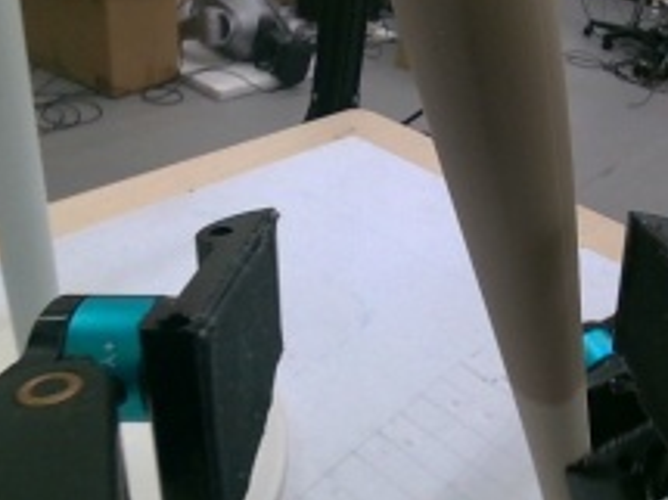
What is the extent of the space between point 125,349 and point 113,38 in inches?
86.84

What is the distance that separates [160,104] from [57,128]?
0.343m

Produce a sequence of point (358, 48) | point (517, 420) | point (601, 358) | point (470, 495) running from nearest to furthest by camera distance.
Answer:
1. point (601, 358)
2. point (470, 495)
3. point (517, 420)
4. point (358, 48)

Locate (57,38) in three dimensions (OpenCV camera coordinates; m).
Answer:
(-0.880, -0.678, 2.204)

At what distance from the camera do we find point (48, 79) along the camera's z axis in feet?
7.433

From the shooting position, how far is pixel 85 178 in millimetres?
1765

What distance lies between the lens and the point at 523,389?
12.8 centimetres

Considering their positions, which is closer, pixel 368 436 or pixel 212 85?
pixel 368 436

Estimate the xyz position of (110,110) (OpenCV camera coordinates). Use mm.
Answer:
(-682, -431, 2114)

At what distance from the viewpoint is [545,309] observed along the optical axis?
11.3cm

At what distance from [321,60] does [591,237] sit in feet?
3.243

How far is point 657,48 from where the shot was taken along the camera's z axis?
3.202 meters

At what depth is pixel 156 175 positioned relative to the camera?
0.602 meters

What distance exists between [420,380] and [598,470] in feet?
0.847

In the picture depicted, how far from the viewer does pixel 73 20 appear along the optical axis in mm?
2121

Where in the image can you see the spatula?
[486,169]

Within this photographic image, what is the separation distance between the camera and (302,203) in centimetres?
55.0

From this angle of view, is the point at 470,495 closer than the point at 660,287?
No
